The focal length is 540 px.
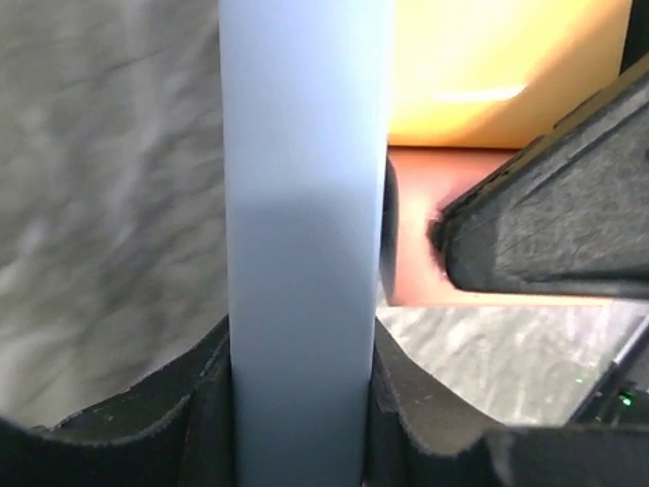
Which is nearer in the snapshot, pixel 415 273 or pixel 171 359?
pixel 415 273

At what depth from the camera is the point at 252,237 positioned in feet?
0.301

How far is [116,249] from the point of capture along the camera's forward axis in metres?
0.136

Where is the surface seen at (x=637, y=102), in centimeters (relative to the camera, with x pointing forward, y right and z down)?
(7.5, 4.4, -2.0)

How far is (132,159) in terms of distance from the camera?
13.3cm

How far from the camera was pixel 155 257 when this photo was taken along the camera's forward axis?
14.4 centimetres

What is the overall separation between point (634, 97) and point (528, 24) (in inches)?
0.86

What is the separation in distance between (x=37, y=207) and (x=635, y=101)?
0.388 feet

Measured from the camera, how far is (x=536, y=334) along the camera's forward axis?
32.0cm

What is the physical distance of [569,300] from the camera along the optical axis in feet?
0.329

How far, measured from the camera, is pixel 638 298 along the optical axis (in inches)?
3.38

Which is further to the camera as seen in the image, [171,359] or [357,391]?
[171,359]

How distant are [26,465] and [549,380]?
0.365 m

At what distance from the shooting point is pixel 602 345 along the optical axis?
409mm

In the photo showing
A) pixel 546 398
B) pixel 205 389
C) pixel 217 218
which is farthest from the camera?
pixel 546 398

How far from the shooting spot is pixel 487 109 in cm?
9.1

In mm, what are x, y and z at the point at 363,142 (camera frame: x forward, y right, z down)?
(87, 6, -16)

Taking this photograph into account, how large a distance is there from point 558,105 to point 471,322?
187mm

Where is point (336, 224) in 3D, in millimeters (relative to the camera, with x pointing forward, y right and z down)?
(91, 2, -3)

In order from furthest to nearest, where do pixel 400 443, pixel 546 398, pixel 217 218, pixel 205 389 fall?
pixel 546 398
pixel 217 218
pixel 205 389
pixel 400 443

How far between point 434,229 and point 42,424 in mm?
114

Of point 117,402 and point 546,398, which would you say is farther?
point 546,398
